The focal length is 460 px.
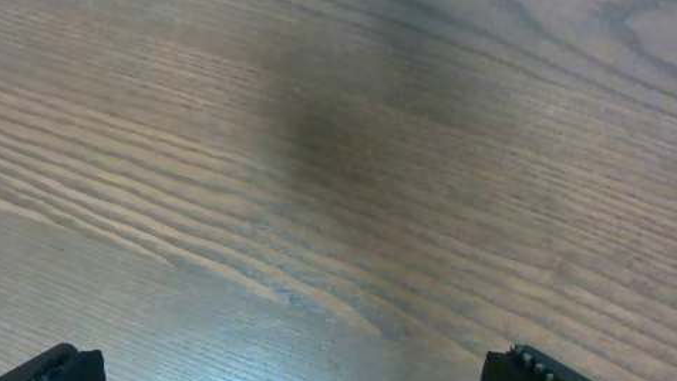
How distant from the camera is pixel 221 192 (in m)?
0.293

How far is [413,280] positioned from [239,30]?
0.203 meters

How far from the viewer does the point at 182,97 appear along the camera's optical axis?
0.305m

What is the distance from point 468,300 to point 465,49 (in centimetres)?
16.7

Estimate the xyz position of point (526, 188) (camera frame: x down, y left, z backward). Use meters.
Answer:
(-0.001, -0.119, -0.308)

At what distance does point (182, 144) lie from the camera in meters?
0.298

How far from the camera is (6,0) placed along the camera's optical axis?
311 mm

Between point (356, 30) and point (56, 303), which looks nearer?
point (56, 303)

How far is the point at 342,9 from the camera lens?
32.5cm

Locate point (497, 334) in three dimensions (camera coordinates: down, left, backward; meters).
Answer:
(0.088, -0.096, -0.287)

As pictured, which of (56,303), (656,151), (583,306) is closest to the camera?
(56,303)

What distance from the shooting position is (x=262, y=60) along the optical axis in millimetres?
314

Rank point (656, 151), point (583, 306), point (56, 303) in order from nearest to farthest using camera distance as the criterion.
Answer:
point (56, 303)
point (583, 306)
point (656, 151)

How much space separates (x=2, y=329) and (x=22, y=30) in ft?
0.670

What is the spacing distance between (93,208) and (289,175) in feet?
0.424

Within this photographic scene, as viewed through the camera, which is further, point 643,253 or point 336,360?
point 643,253

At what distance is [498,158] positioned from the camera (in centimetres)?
31.1

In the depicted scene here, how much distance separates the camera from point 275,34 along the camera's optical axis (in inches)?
12.53

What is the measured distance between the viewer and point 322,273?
0.287 metres

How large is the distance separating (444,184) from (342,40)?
11.9 centimetres

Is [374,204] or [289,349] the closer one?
[289,349]

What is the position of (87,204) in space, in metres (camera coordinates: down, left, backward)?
(0.009, 0.163, -0.285)

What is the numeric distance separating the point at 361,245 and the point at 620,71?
21.0 centimetres
